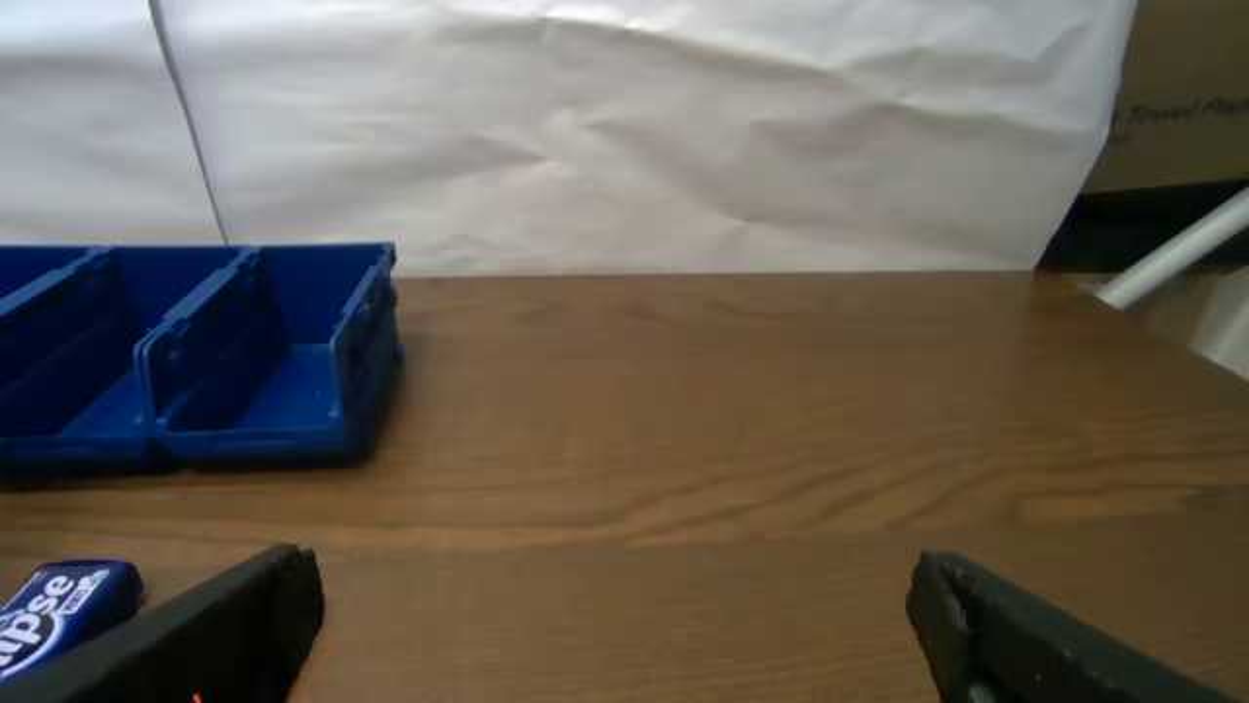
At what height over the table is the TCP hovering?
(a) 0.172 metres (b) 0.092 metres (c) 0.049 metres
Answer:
(a)
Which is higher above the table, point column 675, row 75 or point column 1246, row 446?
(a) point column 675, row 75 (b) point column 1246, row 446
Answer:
(a)
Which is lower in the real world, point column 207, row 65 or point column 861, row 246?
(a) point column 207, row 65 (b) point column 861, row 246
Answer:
(b)
